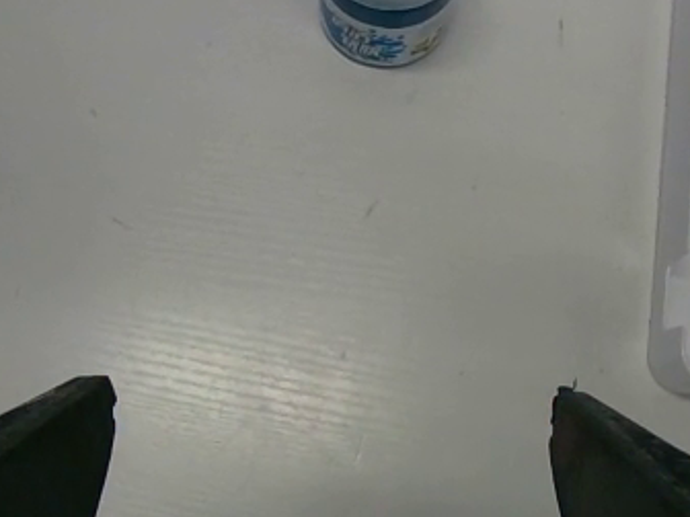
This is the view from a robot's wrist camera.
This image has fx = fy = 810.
Which one is more in the foreground, point <35, 210> or point <9, 462>?
point <9, 462>

Does point <255, 440> lie beyond 30 in of the camera?
no

How far from point <382, 390> is point <183, 140> (inches)? Round it.
6

Is point <181, 7> more than 40 in from where the picture was taken?
no

distance camera point <128, 513>
[inches] Round it.
14

How far away does point <382, 390> sit from the point where this was shot (inches)? Round it.
14

What's the depth of point <183, 140> in this frame (inches)? Round it.
15

Taking depth into account, what's the distance between point <128, 513> and point <9, 462> (inches)? Round it.
10

